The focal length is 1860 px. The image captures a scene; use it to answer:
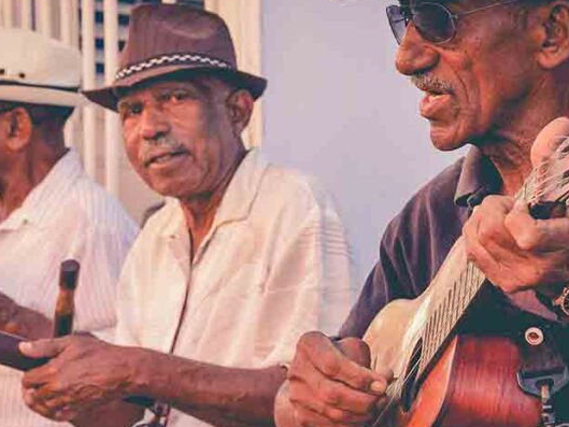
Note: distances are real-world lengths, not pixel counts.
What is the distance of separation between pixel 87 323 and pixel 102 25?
7.20 ft

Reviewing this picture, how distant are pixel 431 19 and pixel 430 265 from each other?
52 centimetres

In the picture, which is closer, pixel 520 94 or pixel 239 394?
pixel 520 94

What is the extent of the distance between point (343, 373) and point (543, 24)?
0.69 meters

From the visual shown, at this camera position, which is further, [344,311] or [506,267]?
[344,311]

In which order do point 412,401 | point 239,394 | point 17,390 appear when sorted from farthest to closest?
point 17,390 > point 239,394 > point 412,401

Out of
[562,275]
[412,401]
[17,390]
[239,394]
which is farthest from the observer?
[17,390]

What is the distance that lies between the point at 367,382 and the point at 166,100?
5.13 feet

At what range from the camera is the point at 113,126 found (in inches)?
239

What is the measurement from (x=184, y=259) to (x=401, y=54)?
1471 millimetres

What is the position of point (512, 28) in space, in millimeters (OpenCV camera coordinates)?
(386, -313, 3142)

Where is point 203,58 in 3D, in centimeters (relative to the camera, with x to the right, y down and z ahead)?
(-20, -38, 454)

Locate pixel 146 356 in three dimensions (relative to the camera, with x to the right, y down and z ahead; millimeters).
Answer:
(-310, 323, 4188)

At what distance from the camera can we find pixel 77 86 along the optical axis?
5.52 meters

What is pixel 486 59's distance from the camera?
3.14 meters

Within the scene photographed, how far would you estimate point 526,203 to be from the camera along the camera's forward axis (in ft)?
8.25

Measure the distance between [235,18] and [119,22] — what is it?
143cm

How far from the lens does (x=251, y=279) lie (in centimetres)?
438

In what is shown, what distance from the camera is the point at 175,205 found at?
4.72 meters

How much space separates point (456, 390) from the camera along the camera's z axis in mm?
2741

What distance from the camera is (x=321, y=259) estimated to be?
431 centimetres

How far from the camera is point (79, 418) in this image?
15.2ft

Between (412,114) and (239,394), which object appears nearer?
(239,394)
